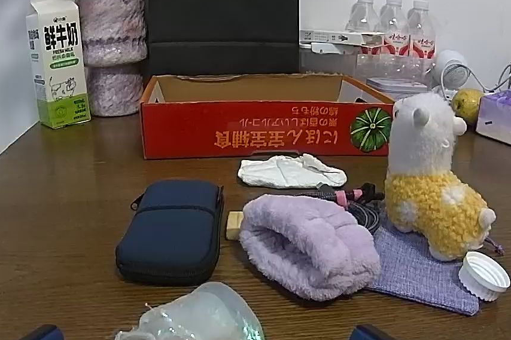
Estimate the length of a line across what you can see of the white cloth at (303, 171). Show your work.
Real size ≈ 11.6 cm
Opposite edges: (238, 171), (343, 171)
Apparent size = 343 - 238 = 105 px
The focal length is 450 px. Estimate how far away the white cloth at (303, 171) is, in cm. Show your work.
Distance = focal length · real size / apparent size = 450 · 11.6 / 105 = 49.7 cm
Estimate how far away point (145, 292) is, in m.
0.304
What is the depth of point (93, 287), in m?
0.310
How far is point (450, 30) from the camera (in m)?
0.789
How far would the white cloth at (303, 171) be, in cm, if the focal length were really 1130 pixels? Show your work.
Distance = focal length · real size / apparent size = 1130 · 11.6 / 105 = 124.8 cm
